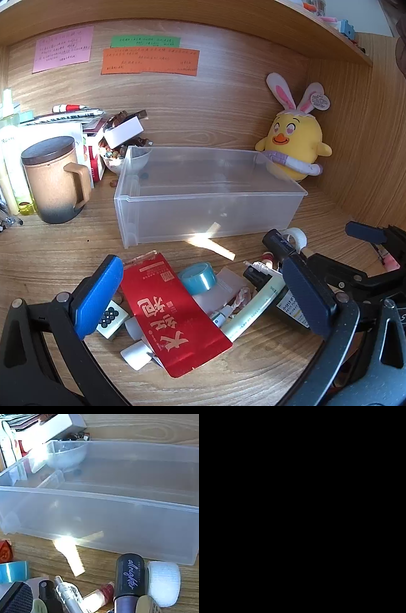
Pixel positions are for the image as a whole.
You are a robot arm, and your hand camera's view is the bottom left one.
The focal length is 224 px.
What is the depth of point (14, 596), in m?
0.088
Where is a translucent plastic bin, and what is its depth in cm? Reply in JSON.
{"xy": [101, 507], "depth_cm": 20.4}
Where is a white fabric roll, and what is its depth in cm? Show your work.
Location: (163, 582)
Edge pixels: (163, 561), (163, 607)
Size in the image = 607 − 561 = 46 px
True size ≈ 3.9 cm
Depth = focal length × true size / size in the image = 224 × 3.9 / 46 = 19.0 cm
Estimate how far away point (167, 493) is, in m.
0.335
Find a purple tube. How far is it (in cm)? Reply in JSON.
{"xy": [127, 603], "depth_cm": 16.7}
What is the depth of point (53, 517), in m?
0.234
